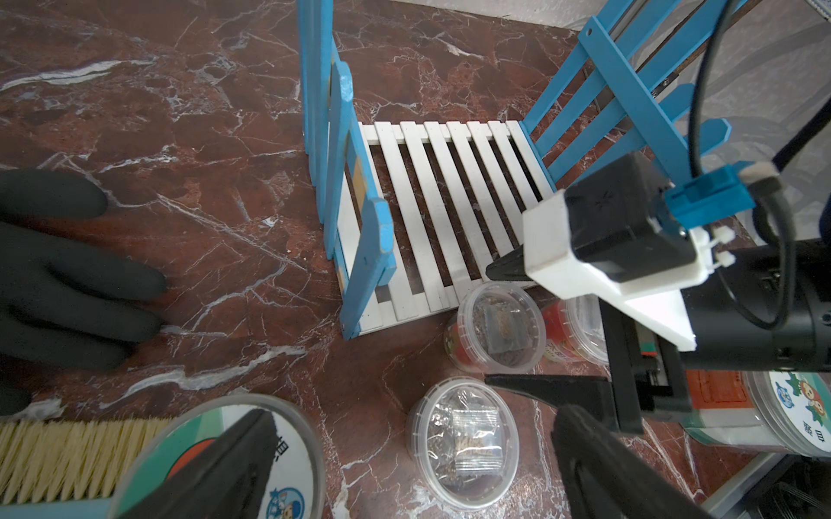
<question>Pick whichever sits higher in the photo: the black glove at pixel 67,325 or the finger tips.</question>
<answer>the black glove at pixel 67,325</answer>
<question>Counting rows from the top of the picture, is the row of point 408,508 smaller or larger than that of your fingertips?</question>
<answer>larger</answer>
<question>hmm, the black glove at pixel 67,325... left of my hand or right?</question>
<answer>left</answer>
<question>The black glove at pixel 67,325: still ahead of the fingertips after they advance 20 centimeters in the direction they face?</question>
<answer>no</answer>
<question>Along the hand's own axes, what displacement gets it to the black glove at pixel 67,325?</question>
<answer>22.1 centimeters to the left, 3.1 centimeters down, 8.5 centimeters forward</answer>
